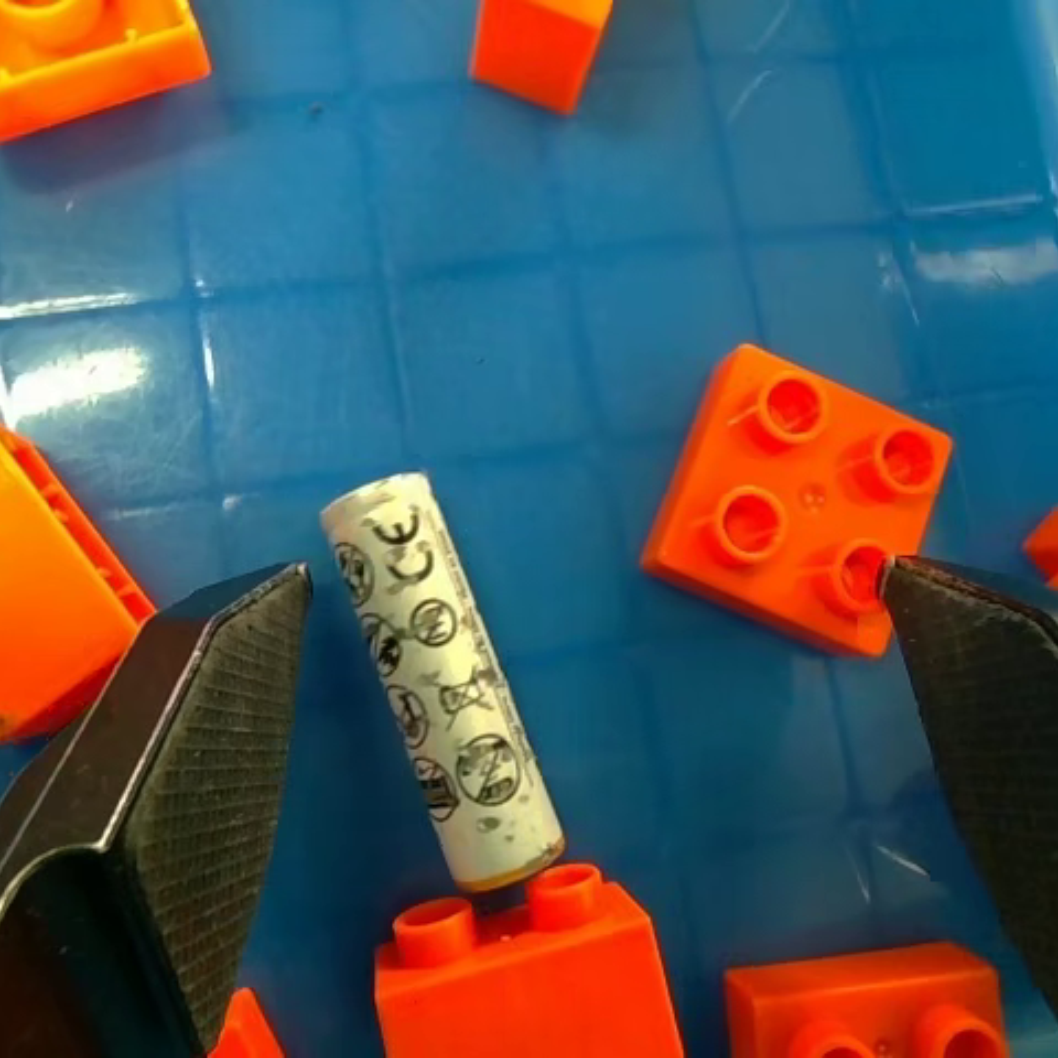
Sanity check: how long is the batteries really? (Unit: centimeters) roughly 4.9 centimetres
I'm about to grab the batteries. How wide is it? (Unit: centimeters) roughly 1.4 centimetres
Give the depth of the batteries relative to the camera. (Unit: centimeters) roughly 10.1 centimetres
